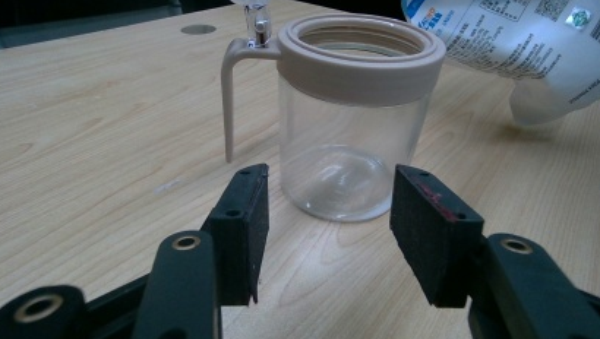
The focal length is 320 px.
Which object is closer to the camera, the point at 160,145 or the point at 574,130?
the point at 160,145

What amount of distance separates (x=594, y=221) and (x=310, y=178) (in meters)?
0.176

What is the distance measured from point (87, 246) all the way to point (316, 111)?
0.138 metres

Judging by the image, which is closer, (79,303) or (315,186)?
(79,303)

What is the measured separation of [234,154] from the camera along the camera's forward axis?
0.230 m

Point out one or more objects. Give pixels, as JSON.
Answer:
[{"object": "clear glass jar", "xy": [356, 116]}]

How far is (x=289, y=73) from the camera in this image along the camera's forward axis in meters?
0.143

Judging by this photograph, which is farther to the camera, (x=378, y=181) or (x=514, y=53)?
(x=514, y=53)

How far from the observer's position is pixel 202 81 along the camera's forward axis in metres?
0.323

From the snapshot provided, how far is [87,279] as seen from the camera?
15.0 cm

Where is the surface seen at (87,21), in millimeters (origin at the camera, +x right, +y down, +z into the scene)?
(-924, -645, 1375)

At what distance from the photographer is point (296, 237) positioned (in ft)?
0.570

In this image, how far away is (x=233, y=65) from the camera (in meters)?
0.149

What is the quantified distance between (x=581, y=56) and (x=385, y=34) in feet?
0.448

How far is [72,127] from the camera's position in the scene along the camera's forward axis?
249mm

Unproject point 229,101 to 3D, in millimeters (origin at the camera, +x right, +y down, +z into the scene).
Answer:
(-37, -35, 164)

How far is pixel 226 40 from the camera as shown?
1.390 ft

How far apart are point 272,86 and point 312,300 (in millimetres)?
227
